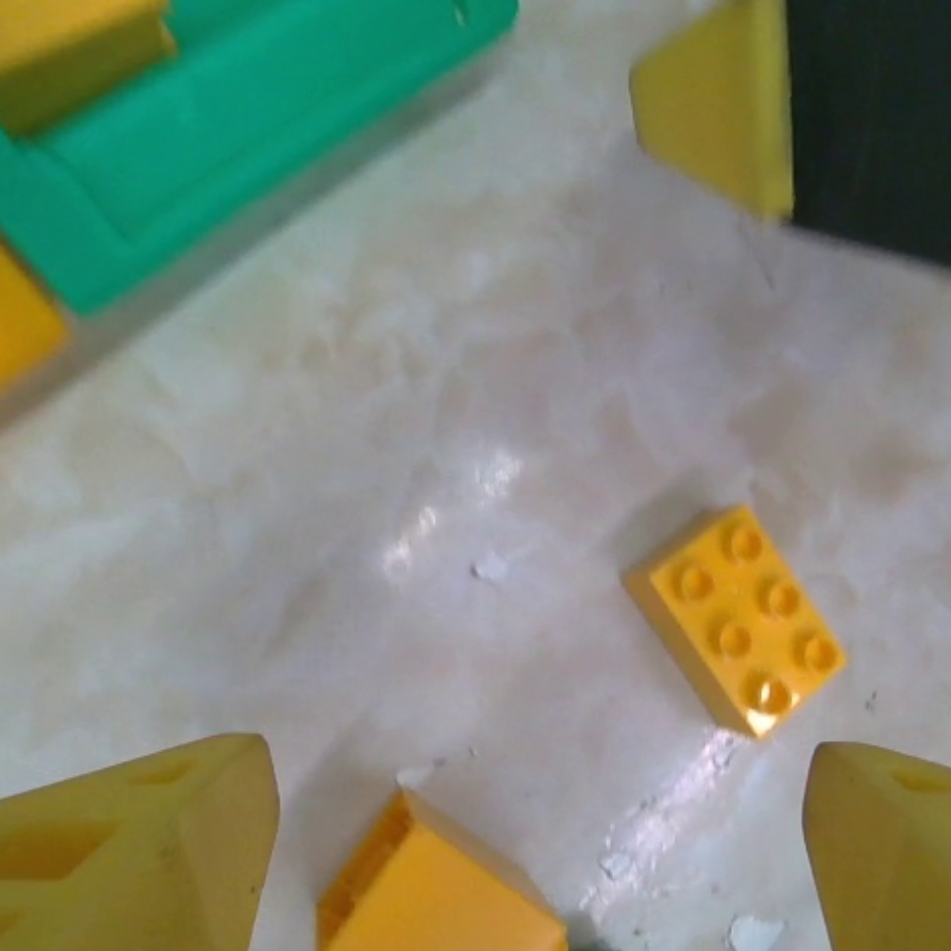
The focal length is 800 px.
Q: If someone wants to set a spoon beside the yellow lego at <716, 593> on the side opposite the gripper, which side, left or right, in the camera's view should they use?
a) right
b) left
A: a)
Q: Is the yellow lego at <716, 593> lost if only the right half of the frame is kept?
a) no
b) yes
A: a)
